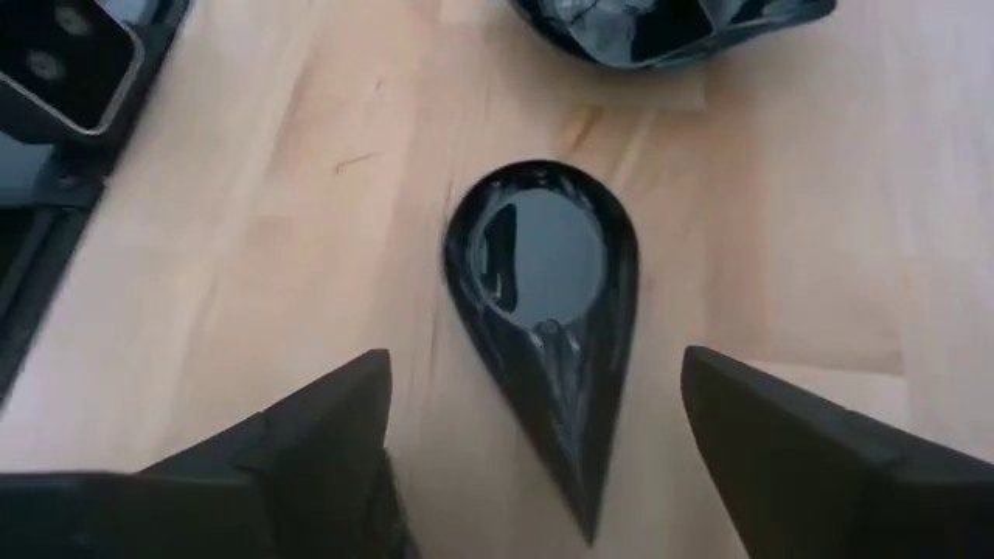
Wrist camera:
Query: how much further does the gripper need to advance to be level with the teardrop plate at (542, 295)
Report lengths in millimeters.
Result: 18 mm or so.
